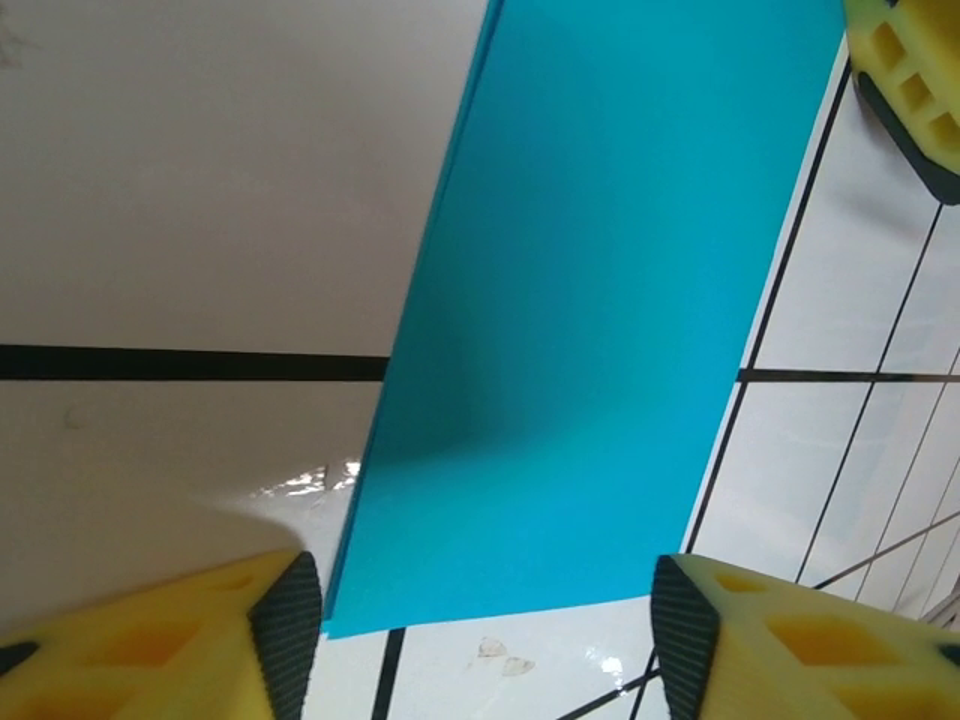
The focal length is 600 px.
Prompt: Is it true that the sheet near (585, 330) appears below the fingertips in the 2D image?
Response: No.

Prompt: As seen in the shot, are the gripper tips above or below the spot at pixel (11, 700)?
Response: In the shot, the gripper tips are above the spot at pixel (11, 700).

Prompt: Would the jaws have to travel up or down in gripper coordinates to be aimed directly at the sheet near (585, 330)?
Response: For pointing at the sheet near (585, 330), the required vertical shift in the gripper frame is up.

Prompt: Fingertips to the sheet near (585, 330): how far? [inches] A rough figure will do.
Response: The fingertips are 2 inches from the sheet near (585, 330).

